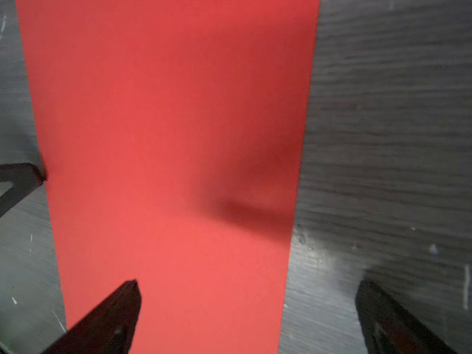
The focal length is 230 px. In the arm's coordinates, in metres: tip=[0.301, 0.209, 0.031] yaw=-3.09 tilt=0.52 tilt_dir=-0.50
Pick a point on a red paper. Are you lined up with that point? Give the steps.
Red paper: pixel (169, 48)
Going straight down, the gripper lands at: (271, 265)
Gap right in the image ≈ -0.054 m
Gap up in the image ≈ 0.097 m
Image right, in the arm's axes = (cos(yaw), sin(yaw)) = (cos(-3.09), sin(-3.09)) = (-0.999, -0.052)
Image up, in the arm's axes = (-sin(yaw), cos(yaw)) = (0.052, -0.999)
Move = gap right × image right + gap up × image up = -0.054 × (-0.999, -0.052) + 0.097 × (0.052, -0.999) = (0.059, -0.094) m
Target = tip + move = (0.301, 0.209) + (0.059, -0.094) = (0.360, 0.115) m
Length of the move = √(0.059² + (-0.094)²) = 0.111 m
Lined up (within 0.02 m)? 0.111 ≥ 0.02, so no
